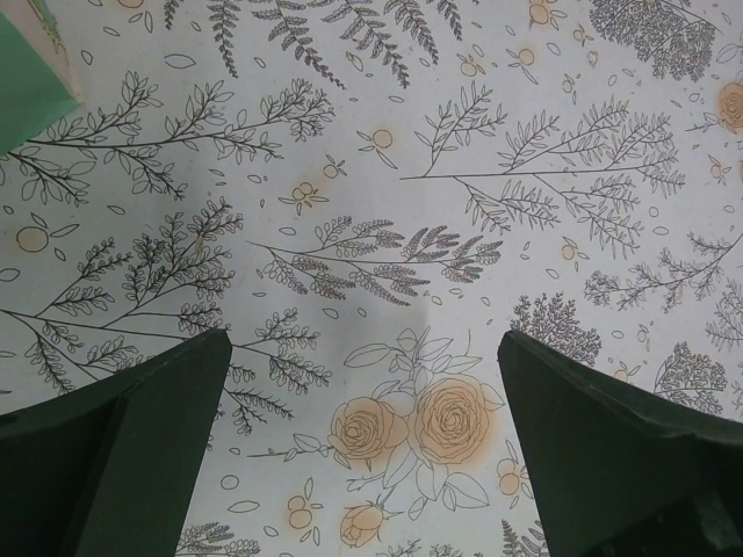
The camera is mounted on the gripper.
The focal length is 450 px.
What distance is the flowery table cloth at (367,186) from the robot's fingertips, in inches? 2.8 inches
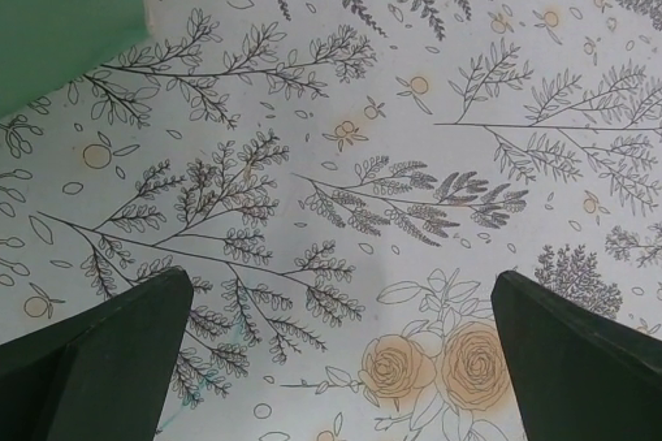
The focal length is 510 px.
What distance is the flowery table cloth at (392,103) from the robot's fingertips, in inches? 4.0 inches
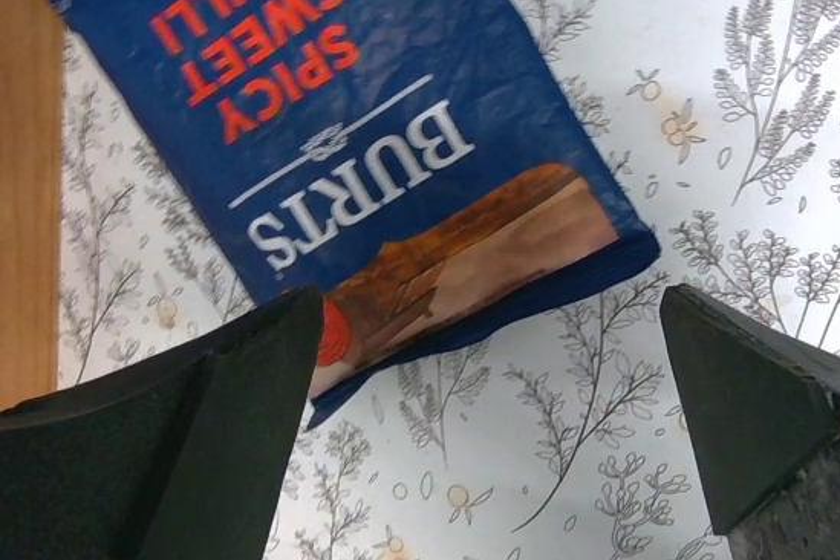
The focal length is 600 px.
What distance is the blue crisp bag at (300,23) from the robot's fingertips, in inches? 4.1 inches
